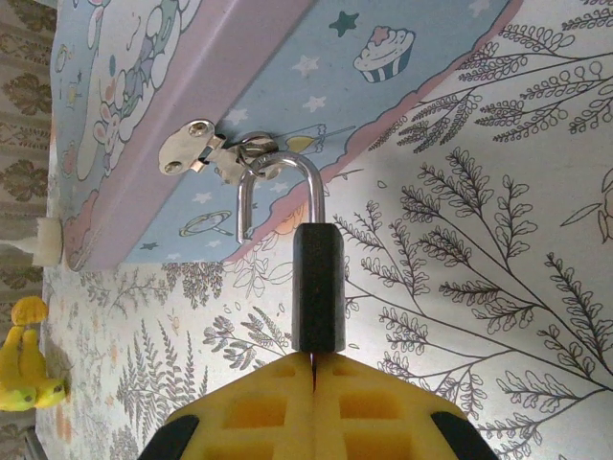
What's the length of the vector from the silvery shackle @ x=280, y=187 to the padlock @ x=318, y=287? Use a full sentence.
The 3D distance between the silvery shackle @ x=280, y=187 and the padlock @ x=318, y=287 comes to 65 millimeters.
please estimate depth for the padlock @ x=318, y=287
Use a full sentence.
The distance from the camera to the padlock @ x=318, y=287 is 87 millimeters.
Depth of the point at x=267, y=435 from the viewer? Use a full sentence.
The point at x=267, y=435 appears at a camera distance of 59 millimeters.
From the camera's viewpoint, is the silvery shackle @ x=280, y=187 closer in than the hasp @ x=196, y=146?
nope
